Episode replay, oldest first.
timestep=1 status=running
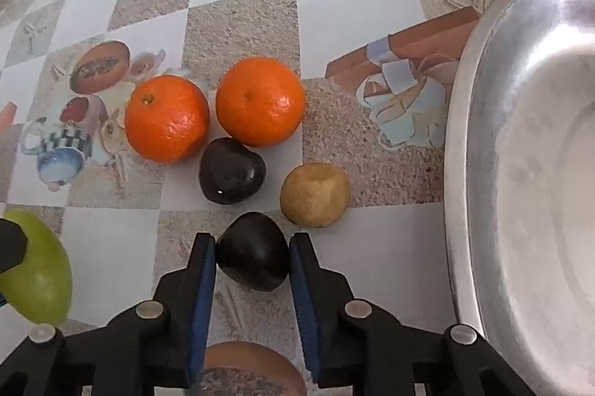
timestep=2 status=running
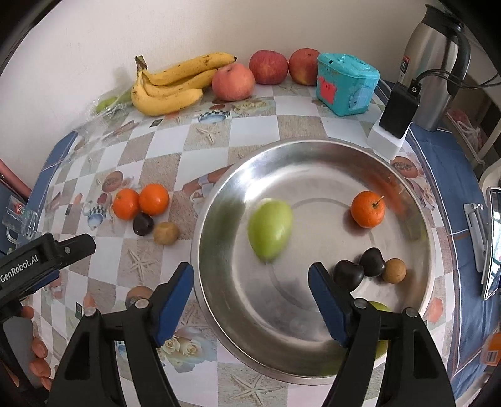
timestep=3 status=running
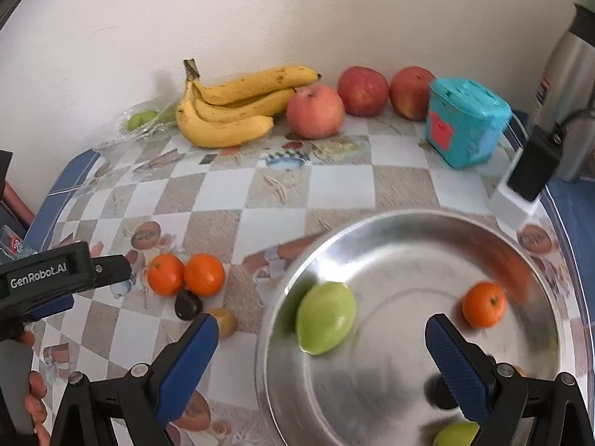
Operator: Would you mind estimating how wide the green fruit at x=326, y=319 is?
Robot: approx. 4.0 cm
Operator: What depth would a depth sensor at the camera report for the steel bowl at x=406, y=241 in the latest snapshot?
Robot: approx. 20.7 cm
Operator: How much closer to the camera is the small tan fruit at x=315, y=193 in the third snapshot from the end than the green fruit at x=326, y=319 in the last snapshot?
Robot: 4.0 cm
